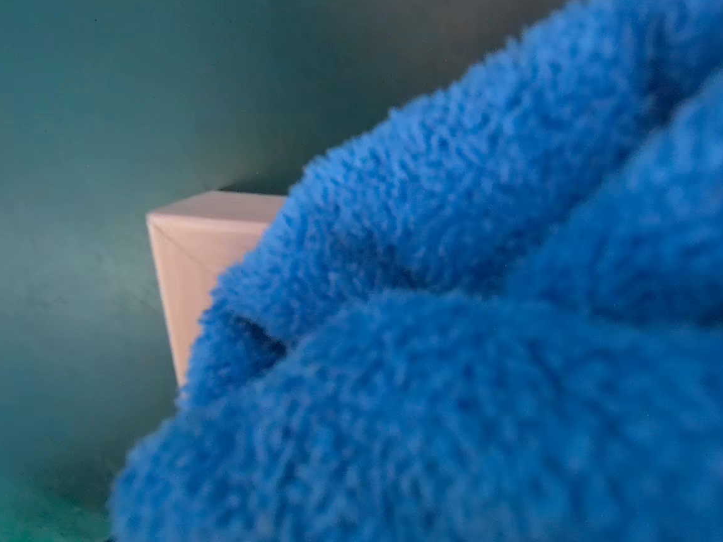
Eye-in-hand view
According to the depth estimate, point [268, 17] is 8.9 cm from the camera.
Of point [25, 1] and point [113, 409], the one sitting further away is point [113, 409].
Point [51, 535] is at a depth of 17.3 cm.
